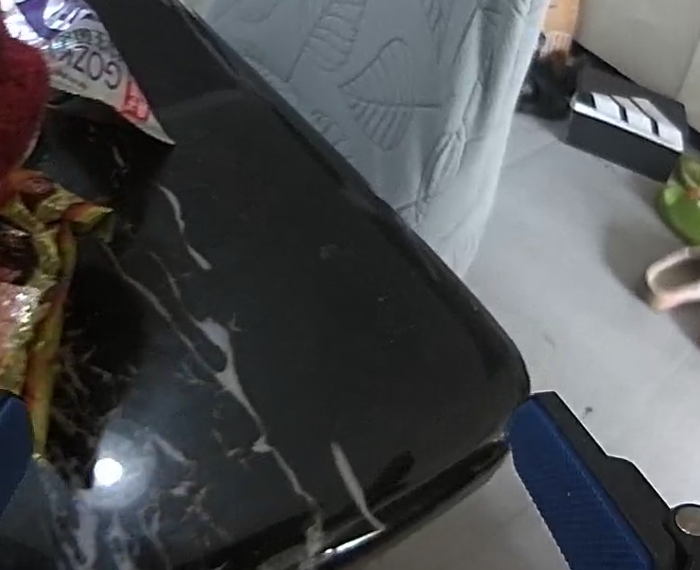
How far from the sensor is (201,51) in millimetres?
270

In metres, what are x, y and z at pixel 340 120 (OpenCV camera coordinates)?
(-0.007, -0.148, 0.513)

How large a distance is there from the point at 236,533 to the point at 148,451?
3.4 centimetres

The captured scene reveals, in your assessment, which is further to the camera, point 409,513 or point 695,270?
point 695,270

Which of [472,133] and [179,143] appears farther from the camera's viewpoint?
[472,133]

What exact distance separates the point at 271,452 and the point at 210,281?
6.2 cm

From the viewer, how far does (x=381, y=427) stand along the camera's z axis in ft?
0.526

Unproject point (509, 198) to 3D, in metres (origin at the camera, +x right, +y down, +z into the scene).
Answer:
(0.350, -0.181, 1.229)

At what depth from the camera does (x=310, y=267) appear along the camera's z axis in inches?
7.59

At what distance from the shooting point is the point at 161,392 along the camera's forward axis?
0.534 feet

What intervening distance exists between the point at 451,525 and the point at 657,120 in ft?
3.270

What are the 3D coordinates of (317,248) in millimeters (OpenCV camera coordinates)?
(-11, -12, 197)

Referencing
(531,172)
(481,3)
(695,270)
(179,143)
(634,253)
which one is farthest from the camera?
(531,172)

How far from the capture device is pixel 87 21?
0.204 metres

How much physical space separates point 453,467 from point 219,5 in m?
0.639

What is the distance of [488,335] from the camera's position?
0.594ft

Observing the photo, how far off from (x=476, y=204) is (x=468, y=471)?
367 millimetres

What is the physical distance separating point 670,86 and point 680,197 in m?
0.324

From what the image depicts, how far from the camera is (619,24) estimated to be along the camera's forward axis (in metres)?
1.295

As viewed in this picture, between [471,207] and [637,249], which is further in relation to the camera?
[637,249]

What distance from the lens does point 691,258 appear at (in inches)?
40.70

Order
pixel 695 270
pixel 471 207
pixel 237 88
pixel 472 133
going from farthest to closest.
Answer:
pixel 695 270, pixel 471 207, pixel 472 133, pixel 237 88

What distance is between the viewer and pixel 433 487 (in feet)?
0.509
